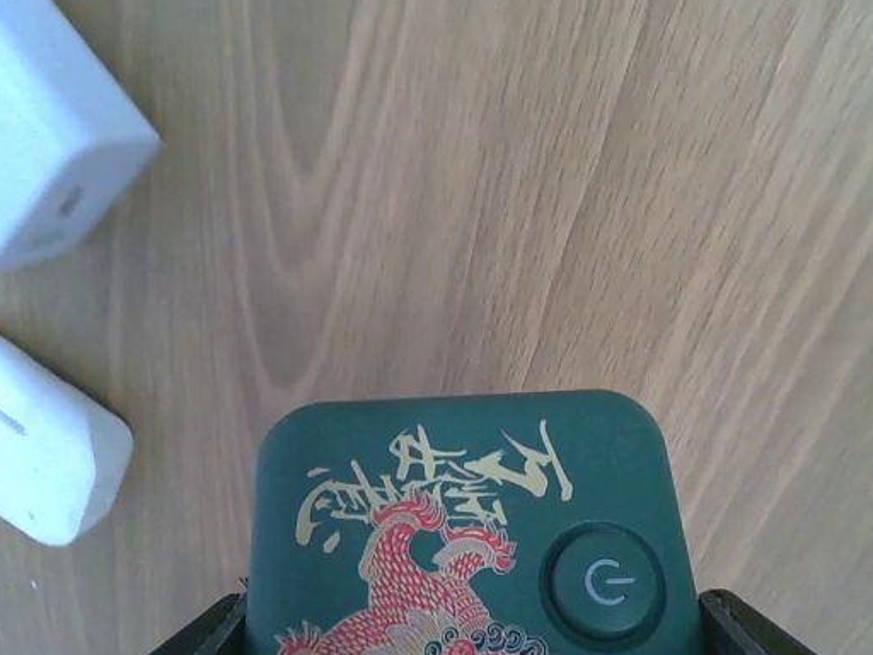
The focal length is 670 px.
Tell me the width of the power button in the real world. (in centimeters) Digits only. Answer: 1.4
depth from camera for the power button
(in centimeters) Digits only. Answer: 7.8
